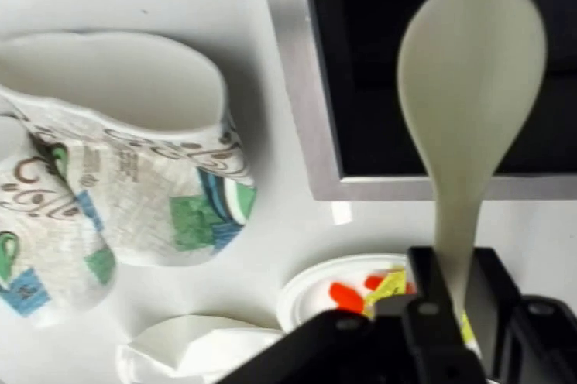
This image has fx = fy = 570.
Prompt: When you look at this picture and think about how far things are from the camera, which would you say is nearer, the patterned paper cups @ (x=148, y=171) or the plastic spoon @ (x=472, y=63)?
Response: plastic spoon

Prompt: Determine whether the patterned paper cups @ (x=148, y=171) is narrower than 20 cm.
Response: Yes

